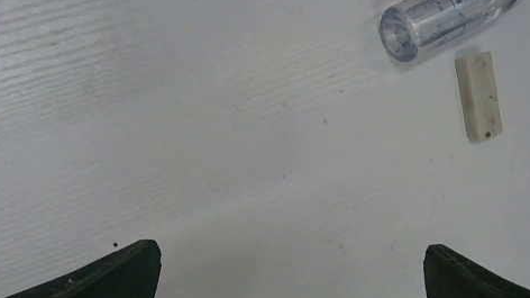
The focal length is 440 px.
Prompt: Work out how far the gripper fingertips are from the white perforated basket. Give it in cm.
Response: can't see any white perforated basket

Prompt: my fingertips and the pale eraser seen at (478, 93), less than 9 centimeters apart?
Response: no

